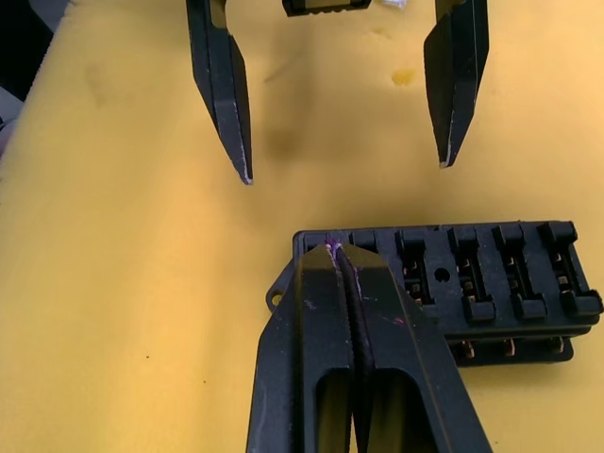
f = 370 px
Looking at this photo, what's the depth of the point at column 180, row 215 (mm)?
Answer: 154 mm or so.
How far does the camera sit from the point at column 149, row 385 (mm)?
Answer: Maybe 127 mm.
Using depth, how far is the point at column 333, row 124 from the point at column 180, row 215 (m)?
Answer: Somewhere around 0.081 m.
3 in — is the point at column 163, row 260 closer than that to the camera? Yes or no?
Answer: No
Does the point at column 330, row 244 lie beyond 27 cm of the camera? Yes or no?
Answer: No
